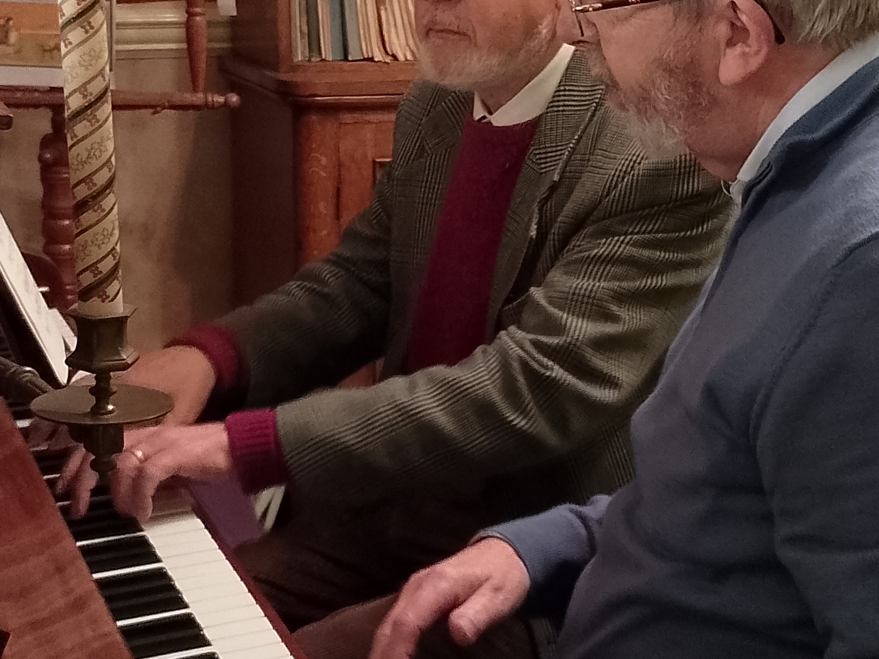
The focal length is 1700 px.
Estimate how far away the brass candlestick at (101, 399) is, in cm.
83.6
